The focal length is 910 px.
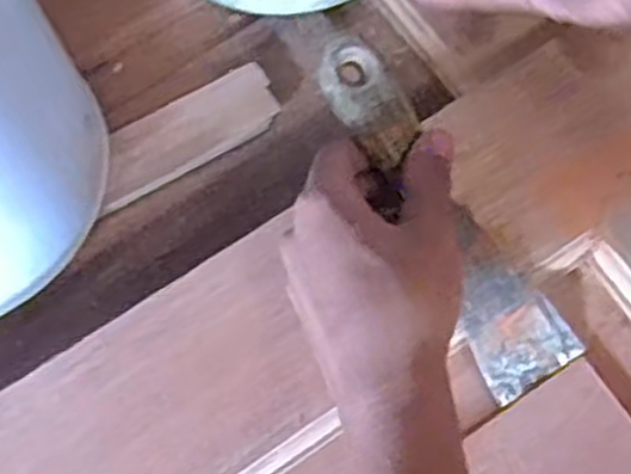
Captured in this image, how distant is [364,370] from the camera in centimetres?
33.5

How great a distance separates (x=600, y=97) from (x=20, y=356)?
0.33 meters

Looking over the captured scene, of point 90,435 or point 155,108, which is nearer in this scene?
point 90,435

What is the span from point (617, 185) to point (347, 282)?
0.528 ft

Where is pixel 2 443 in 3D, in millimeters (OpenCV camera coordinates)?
(-139, 92, 412)

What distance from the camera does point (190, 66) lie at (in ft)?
1.70

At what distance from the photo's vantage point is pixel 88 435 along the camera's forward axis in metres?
0.42

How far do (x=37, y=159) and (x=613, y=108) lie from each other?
274 mm

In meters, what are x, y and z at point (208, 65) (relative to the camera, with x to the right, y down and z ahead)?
(-0.061, -0.098, 0.516)

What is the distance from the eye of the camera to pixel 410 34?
1.688ft

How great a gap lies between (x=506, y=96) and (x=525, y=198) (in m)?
0.06

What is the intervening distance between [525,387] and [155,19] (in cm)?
29.1

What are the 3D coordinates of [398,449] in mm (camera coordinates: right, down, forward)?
(29, 74, 315)

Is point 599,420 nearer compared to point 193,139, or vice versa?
point 599,420

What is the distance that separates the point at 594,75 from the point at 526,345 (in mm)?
141

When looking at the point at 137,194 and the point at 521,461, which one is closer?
the point at 521,461

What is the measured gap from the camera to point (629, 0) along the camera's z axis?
0.33m

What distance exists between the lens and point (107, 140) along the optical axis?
48.6cm

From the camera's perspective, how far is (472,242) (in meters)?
0.42

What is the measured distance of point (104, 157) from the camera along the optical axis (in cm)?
47.8

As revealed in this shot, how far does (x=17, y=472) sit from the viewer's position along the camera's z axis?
16.03 inches
